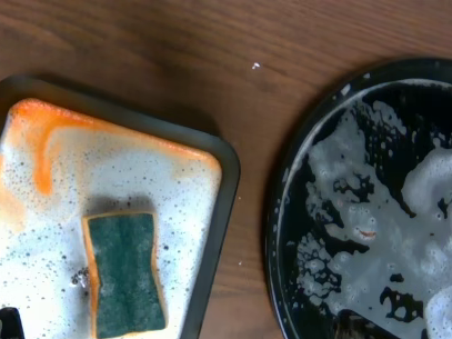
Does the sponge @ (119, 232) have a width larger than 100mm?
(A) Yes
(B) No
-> B
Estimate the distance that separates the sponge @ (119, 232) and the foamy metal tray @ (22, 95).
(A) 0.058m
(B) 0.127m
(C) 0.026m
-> B
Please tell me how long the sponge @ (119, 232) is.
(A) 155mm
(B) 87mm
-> B
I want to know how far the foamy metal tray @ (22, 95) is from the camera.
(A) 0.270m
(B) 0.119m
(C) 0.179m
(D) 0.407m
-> A
